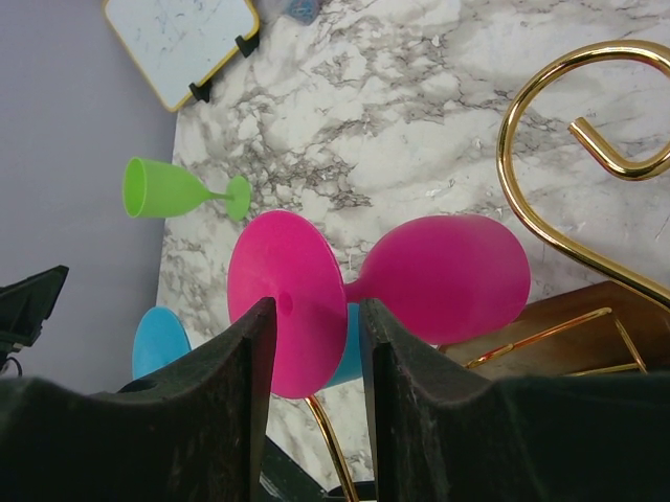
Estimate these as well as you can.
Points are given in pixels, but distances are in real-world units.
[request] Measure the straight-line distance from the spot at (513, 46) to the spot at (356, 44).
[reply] 20.0cm
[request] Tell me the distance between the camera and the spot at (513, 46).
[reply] 37.1cm
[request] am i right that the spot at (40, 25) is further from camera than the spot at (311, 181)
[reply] yes
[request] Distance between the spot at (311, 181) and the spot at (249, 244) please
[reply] 38.9cm
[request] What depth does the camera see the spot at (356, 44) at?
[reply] 50.1cm
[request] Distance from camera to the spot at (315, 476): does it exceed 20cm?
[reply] yes
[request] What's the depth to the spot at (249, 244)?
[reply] 17.8cm
